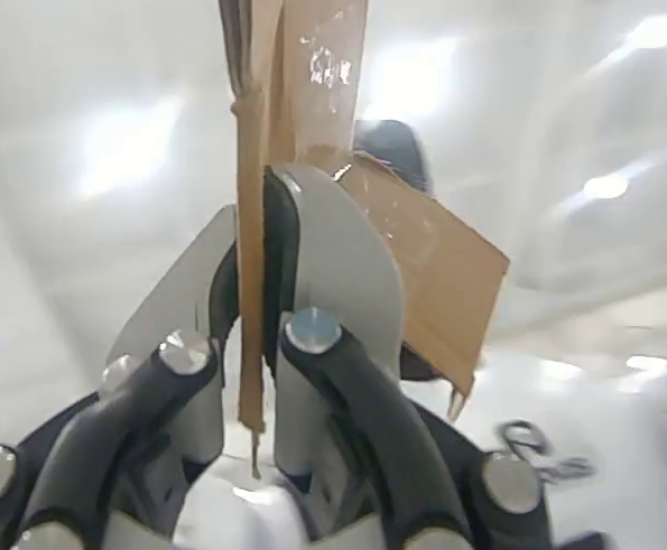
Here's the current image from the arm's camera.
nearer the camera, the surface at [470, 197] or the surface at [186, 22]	The surface at [186, 22].
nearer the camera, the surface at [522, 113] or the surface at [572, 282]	The surface at [522, 113].
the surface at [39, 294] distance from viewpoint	15.3 ft.
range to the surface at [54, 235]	14.4 ft.
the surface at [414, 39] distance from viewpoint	14.0 ft.
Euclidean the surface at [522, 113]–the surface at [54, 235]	13.7 ft.
